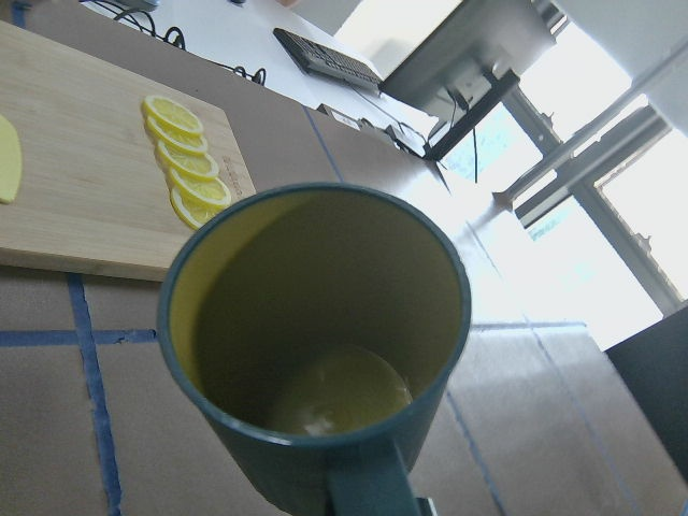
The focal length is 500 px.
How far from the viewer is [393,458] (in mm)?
101

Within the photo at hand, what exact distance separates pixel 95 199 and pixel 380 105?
123.4 cm

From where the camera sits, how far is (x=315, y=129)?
2.529 ft

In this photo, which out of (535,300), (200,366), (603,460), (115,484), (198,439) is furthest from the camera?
(535,300)

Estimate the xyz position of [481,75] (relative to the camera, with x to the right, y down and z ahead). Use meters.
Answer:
(0.322, -0.437, 1.178)

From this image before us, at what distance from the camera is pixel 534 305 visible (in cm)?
102.6

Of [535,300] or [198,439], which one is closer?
[198,439]

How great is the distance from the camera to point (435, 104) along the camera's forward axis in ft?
3.948

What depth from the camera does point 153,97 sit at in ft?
1.582

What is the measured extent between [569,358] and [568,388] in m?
0.116

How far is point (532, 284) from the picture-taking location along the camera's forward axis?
1.113m

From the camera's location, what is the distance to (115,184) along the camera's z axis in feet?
1.263

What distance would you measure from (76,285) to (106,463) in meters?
0.118

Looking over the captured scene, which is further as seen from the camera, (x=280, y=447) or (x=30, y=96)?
(x=30, y=96)

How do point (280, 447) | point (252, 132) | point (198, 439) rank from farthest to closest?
point (252, 132) > point (198, 439) > point (280, 447)

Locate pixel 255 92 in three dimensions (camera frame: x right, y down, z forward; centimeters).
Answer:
(-12.5, -23.5, 69.9)

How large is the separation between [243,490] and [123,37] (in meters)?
0.487

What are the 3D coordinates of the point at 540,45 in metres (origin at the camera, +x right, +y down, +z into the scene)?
(0.479, -0.527, 1.223)

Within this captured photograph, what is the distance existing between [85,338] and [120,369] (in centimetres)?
2.9

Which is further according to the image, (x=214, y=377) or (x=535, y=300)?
(x=535, y=300)

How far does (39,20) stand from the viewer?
463 mm

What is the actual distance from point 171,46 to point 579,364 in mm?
917

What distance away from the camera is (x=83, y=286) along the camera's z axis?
330 mm
